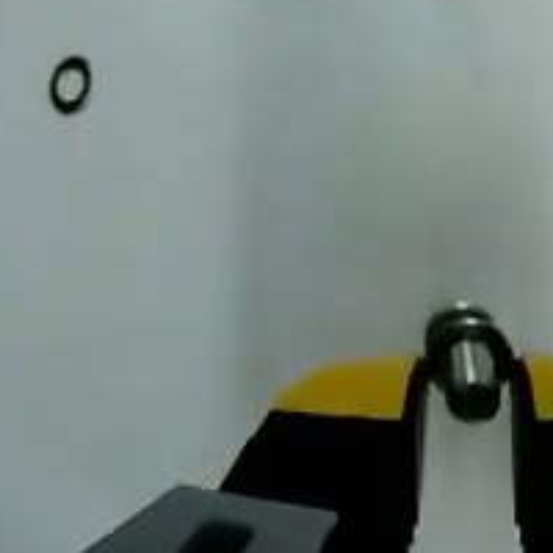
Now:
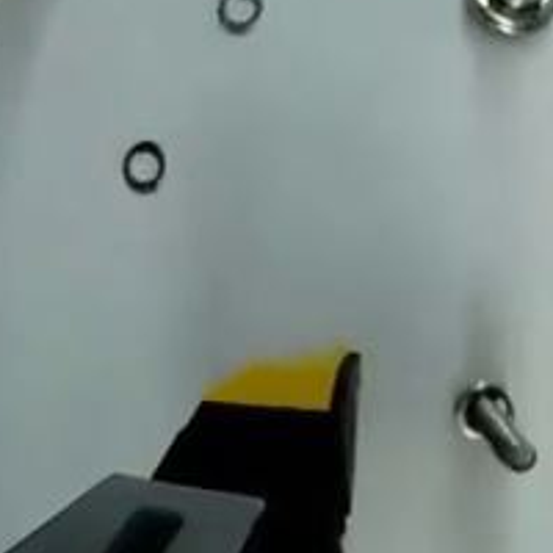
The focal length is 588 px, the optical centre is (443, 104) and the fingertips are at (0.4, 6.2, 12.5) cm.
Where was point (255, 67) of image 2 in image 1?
out of view
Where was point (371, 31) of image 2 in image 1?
out of view
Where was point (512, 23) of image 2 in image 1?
out of view
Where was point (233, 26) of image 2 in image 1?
out of view
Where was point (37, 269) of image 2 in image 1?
out of view
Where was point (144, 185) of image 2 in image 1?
[70, 104]
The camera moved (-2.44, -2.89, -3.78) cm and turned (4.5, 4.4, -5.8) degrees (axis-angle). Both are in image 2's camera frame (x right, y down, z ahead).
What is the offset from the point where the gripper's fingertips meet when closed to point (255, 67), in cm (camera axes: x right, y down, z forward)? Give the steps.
In image 1: out of view, so can't triangulate
Estimated depth ≈ 20.8 cm
Right of the camera ≈ -6.9 cm
Down from the camera ≈ -1.4 cm
From the fingertips = (right, down, depth) − fingertips = (-6.9, -1.4, 20.8) − (0.4, 6.2, 12.5) = (-7.3, -7.6, 8.3) cm
Between the fingers? no
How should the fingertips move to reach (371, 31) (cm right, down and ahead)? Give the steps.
In image 1: out of view, so can't triangulate
Estimated depth ≈ 21.6 cm
Right of the camera = (x − centre x) × depth / focal length = (371 − 443) × 21.6 / 588 = -2.6 cm
Down from the camera = (y − centre y) × depth / focal length = (31 − 104) × 21.6 / 588 = -2.7 cm
From the fingertips = (right, down, depth) − fingertips = (-2.6, -2.7, 21.6) − (0.4, 6.2, 12.5) = (-3.0, -8.9, 9.1) cm
Between the fingers? no
